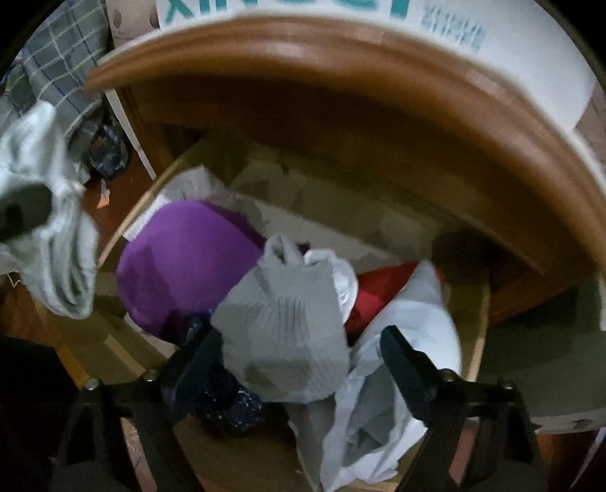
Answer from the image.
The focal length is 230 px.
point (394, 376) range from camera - 90 mm
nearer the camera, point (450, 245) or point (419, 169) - point (419, 169)
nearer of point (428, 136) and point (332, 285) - point (428, 136)
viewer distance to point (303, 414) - 125 mm
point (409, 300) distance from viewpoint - 155 mm
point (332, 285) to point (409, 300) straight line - 70 mm
